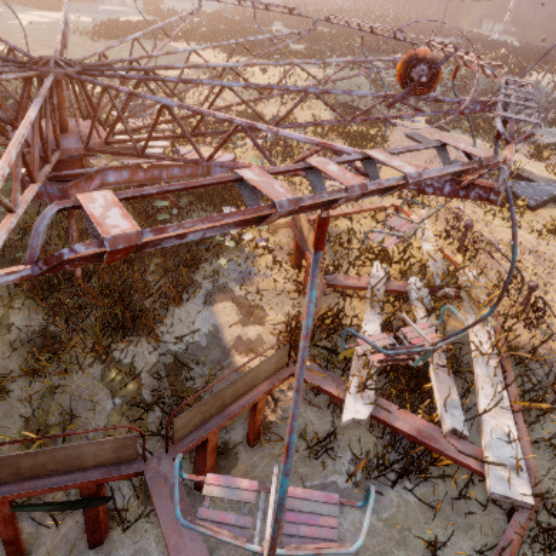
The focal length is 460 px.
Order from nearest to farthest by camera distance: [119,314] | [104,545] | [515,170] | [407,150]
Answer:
[407,150] → [104,545] → [119,314] → [515,170]

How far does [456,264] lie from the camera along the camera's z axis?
709 centimetres

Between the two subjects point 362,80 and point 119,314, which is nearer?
point 119,314

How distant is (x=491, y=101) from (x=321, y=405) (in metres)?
4.02

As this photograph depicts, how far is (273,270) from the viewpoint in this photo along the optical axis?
806 centimetres

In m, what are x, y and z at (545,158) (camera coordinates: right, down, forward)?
(9.68, -4.34, 15.75)

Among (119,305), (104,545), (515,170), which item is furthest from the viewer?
(515,170)

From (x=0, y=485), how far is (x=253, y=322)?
3630 millimetres

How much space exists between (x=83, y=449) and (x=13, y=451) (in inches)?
87.6

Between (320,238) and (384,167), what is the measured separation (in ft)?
38.4

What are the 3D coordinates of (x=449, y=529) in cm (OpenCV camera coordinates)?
(172, 246, 491)

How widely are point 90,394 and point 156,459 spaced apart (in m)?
1.86

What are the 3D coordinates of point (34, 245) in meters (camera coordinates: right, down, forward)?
(-0.62, -0.09, 1.19)

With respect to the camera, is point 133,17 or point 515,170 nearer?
point 515,170

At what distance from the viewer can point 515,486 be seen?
444cm

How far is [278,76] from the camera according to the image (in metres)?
18.5

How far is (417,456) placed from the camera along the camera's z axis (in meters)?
5.56

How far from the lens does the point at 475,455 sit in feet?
15.7

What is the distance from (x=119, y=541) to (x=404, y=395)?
3709 millimetres

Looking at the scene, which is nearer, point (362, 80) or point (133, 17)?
point (362, 80)

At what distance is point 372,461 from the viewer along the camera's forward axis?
5413 millimetres

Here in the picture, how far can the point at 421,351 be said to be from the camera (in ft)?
14.9

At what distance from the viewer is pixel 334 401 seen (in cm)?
566
